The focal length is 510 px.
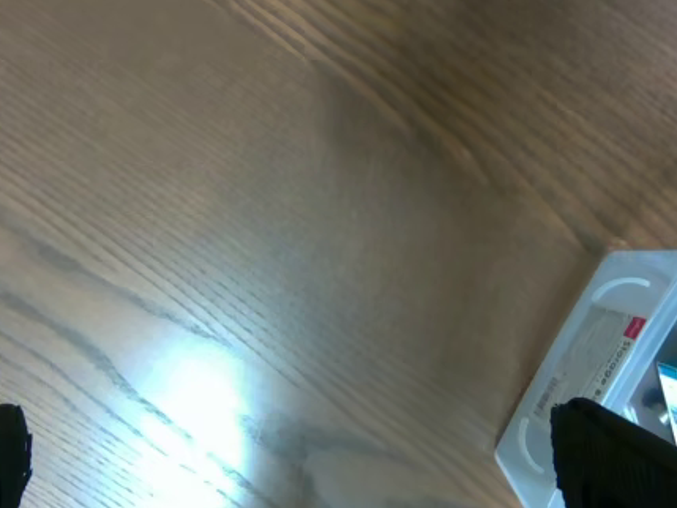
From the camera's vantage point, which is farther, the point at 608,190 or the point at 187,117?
the point at 608,190

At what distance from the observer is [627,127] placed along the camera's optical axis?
349 millimetres

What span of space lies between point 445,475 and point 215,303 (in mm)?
194

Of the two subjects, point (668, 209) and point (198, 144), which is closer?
point (198, 144)

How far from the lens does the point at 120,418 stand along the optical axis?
336 millimetres

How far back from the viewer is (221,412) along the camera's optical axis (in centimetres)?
34.1

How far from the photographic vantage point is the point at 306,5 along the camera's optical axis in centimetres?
32.9

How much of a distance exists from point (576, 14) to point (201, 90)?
9.93 inches

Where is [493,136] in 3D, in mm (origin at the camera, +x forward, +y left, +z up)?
(343, -101, 78)

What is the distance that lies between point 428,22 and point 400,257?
155mm

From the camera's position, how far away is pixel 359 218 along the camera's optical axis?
0.340 m

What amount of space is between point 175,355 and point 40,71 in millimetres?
207

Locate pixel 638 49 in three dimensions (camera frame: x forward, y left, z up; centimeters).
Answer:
(34.6, -19.8, 13.5)

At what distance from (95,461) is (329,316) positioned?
0.610 feet

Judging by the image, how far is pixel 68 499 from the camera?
337mm

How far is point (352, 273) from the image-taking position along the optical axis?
1.120 ft

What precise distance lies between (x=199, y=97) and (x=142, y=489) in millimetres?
266

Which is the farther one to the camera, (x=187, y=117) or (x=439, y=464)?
(x=439, y=464)

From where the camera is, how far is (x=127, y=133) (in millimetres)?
326

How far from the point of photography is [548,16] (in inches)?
13.42

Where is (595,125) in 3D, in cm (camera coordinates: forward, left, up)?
(34.7, -17.0, 8.5)
